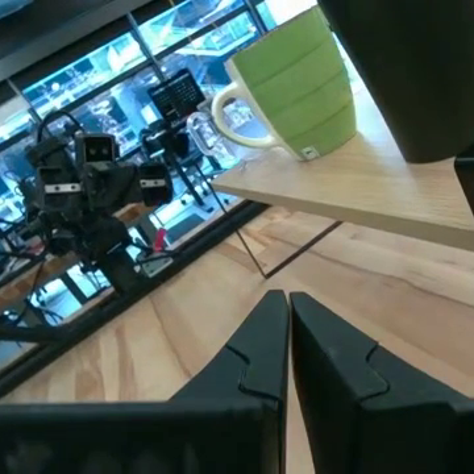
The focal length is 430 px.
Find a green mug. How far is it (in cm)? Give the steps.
Pixel: (296, 86)
Opposite edges: (255, 42), (313, 159)
Span in the image = √((313 − 255)² + (159 − 42)²) = 131 px
Real span ≈ 10.2 cm
Distance from the camera = focal length × real span / span in the image = 430 × 10.2 / 131 = 33.5 cm
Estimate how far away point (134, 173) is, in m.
0.58
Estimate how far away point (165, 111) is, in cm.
375.0
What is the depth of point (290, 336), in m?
0.09
